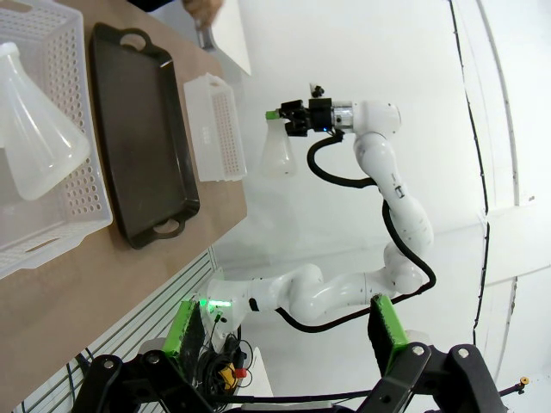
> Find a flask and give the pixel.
(34,129)
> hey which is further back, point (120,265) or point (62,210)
point (120,265)
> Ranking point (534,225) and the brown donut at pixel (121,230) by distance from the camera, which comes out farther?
not in view
